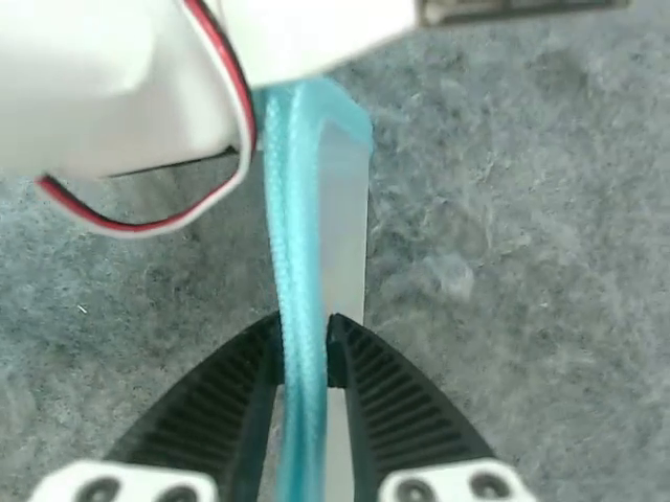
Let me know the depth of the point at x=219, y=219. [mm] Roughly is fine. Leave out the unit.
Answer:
204
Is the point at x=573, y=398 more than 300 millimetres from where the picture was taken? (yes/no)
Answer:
no
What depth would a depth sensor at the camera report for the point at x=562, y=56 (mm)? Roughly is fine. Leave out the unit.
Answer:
208
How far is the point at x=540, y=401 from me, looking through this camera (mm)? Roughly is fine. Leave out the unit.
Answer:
231
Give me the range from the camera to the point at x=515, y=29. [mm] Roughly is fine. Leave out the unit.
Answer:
205
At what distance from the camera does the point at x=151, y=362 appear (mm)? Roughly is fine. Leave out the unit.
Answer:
211
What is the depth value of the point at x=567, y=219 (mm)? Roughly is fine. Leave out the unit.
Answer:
219
